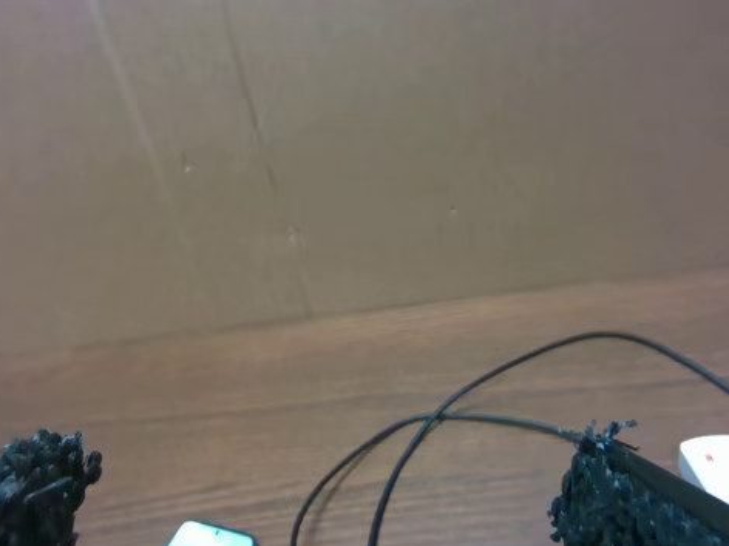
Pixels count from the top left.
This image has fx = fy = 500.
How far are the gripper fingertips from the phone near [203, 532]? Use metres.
0.362
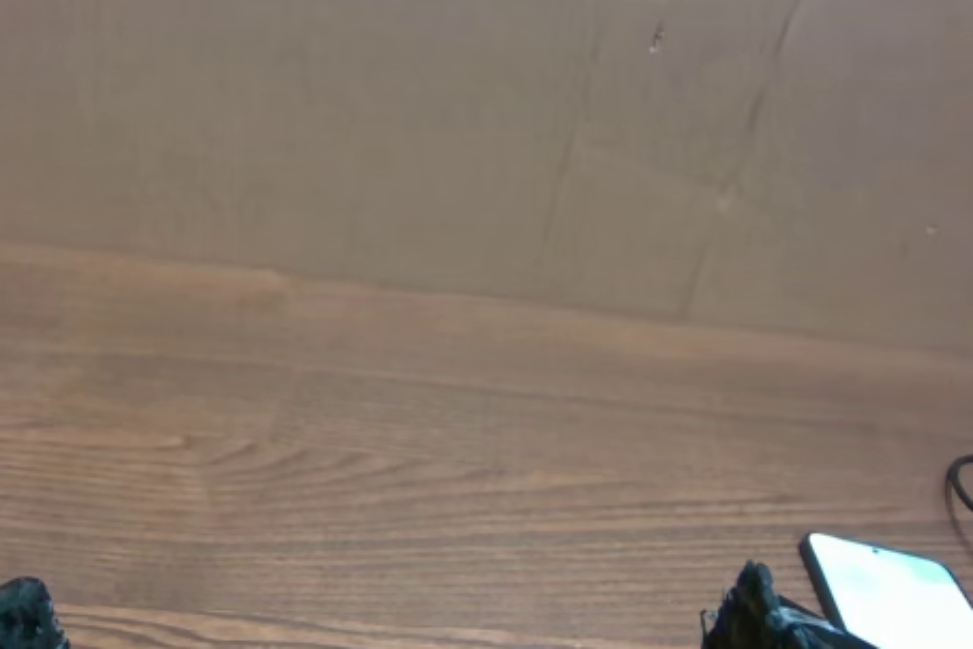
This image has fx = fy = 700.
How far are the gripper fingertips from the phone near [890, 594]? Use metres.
0.367
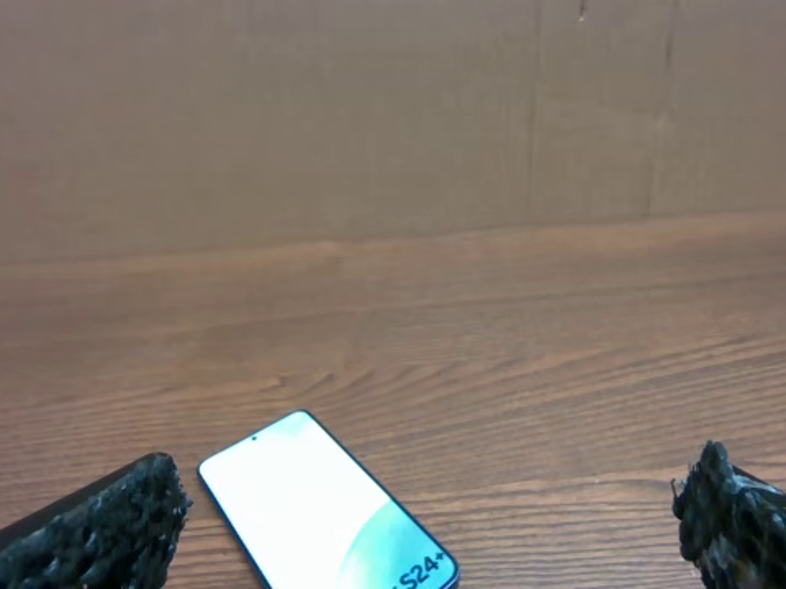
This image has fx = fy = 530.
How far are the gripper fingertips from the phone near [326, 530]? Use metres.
0.205
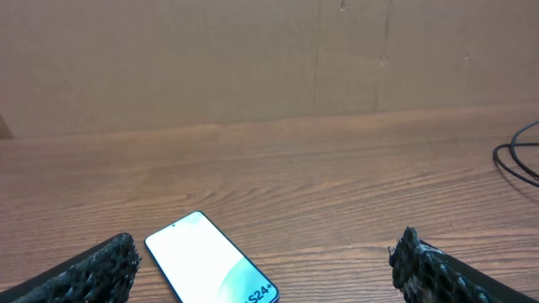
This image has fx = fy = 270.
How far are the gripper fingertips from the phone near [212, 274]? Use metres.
0.203
